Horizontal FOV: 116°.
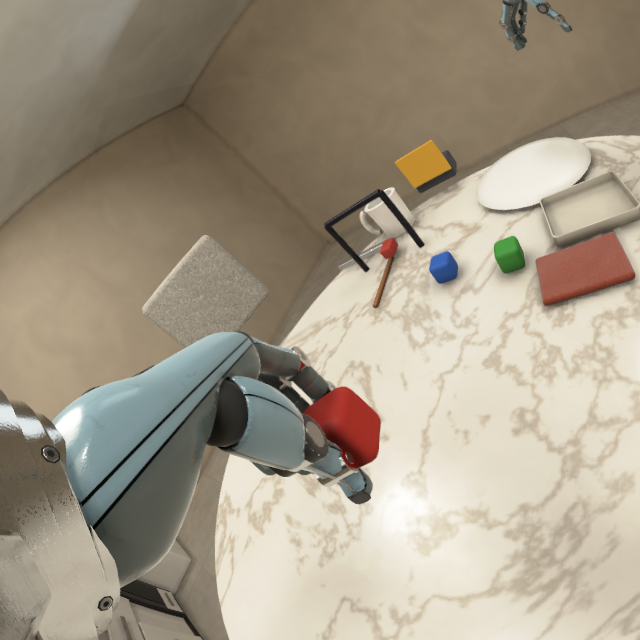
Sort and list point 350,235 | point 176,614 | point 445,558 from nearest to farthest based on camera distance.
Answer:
point 445,558 → point 176,614 → point 350,235

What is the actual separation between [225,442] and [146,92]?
135.50 inches

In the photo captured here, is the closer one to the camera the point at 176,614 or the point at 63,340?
the point at 176,614

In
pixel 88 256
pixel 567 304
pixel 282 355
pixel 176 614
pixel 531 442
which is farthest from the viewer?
pixel 88 256

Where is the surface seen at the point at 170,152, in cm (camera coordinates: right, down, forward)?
(-161.3, -180.7, 282.0)

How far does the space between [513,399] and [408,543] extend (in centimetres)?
18.6

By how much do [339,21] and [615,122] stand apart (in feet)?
8.011

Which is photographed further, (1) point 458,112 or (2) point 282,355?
(1) point 458,112

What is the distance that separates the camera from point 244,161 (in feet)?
11.438

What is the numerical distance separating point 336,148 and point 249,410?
11.292 ft

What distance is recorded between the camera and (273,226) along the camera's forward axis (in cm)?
354.8

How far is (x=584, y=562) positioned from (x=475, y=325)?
32.2 centimetres

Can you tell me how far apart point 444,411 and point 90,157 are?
343.5 centimetres

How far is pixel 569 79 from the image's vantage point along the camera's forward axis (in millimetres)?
1509

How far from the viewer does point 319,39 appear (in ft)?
6.917

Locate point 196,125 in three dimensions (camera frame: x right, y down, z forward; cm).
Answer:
(-148.8, -234.3, 311.3)

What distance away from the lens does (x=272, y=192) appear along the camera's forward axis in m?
3.670

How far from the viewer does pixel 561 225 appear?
36.6cm

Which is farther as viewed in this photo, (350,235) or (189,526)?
(350,235)

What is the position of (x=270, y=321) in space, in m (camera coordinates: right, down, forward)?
(-0.506, 0.015, 3.209)

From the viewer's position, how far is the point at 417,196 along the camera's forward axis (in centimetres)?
301.7

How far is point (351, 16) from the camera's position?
184.8cm

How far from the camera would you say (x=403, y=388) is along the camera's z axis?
0.421 m
